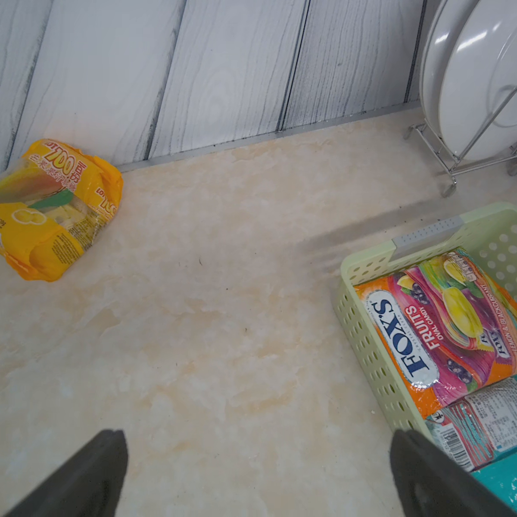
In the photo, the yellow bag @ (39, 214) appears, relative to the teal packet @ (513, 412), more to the left.
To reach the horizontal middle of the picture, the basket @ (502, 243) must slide left.
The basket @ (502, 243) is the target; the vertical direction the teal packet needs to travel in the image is up.
